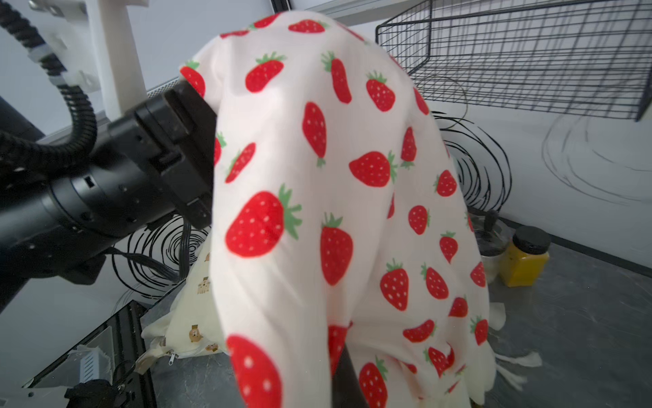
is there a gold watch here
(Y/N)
N.
How far does the yellow jar lie from the point of view of this shot?
The camera is 35.6 cm from the yellow jar.
